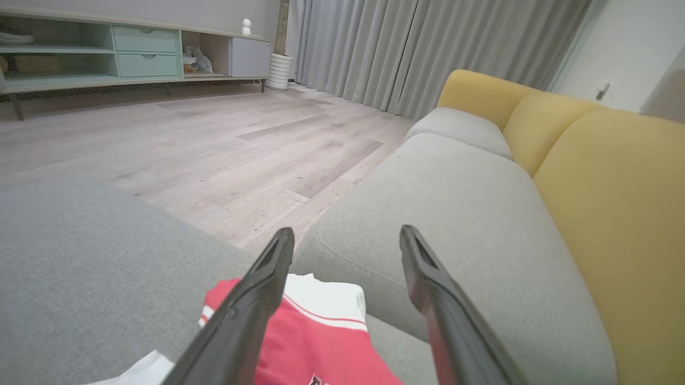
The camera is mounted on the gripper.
- What's the camera depth reading for point x=522, y=82 (cm)?
- Roughly 265.8 centimeters
- How far off is point x=87, y=299 from whoever took this picture (cm)?
- Roughly 24.8 centimeters
- Relative to point x=375, y=306, how far back does point x=424, y=67 sit (cm)?
- Roughly 251.5 centimeters
- What distance is there between point x=424, y=67 and point x=370, y=222 (cm)?
- Roughly 308.3 centimeters
- What's the distance between point x=87, y=299 and point x=163, y=119 (cm)?
- Roughly 176.2 centimeters
- From where the camera stands, is point x=571, y=192 or point x=163, y=119 closer?
- Point x=571, y=192
- How far does point x=370, y=222 lie from the point of view of this shot (cm)?
- Roughly 51.3 centimeters
- What distance is there between point x=571, y=192 and point x=375, y=306 (cm)?
- Roughly 80.1 centimeters
